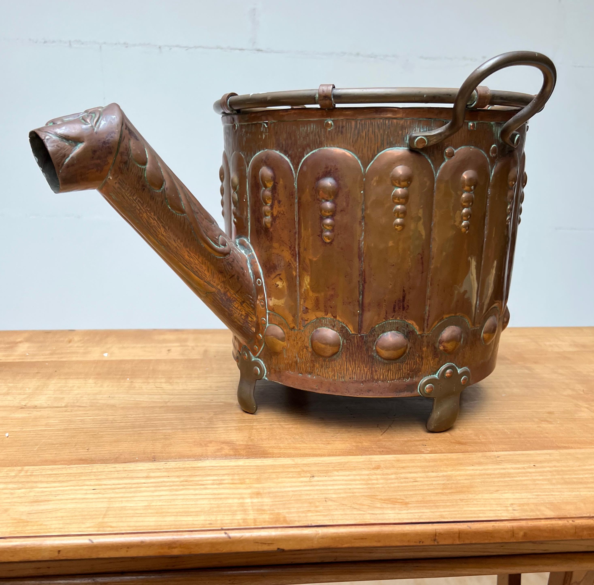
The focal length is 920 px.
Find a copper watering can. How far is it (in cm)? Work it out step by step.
Position in the image: (335, 230)
Edge pixels: (43, 173), (510, 258)
Apparent size = √((510 − 43)² + (258 − 173)²) = 475 px
Physical size ≈ 45.4 cm
Distance = focal length × physical size / apparent size = 920 × 45.4 / 475 = 87.9 cm
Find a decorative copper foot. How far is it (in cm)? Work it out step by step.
Position in the image: (248, 379)
Edge pixels: (247, 411), (249, 350)
Apparent size = √((249 − 247)² + (411 − 350)²) = 61 px
Physical size ≈ 6.5 cm
Distance = focal length × physical size / apparent size = 920 × 6.5 / 61 = 98.0 cm
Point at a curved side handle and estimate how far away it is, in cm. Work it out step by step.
Position in the image: (473, 85)
Edge pixels: (408, 146), (552, 64)
Apparent size = √((552 − 408)² + (146 − 64)²) = 166 px
Physical size ≈ 14.8 cm
Distance = focal length × physical size / apparent size = 920 × 14.8 / 166 = 82.0 cm
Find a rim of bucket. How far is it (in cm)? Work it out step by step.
Position in the image: (369, 98)
Edge pixels: (212, 105), (533, 95)
Apparent size = √((533 − 212)² + (105 − 95)²) = 321 px
Physical size ≈ 29.2 cm
Distance = focal length × physical size / apparent size = 920 × 29.2 / 321 = 83.7 cm
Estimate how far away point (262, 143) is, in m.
0.895
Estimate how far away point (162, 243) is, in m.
0.871
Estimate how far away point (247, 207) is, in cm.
93.1
